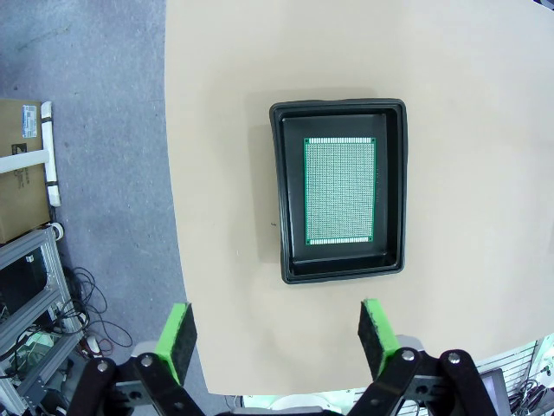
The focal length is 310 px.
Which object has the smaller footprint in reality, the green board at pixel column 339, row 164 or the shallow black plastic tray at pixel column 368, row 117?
the green board

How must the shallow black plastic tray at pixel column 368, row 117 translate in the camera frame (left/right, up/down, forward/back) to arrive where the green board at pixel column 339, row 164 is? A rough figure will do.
left by 30 mm, down by 50 mm, forward by 15 mm

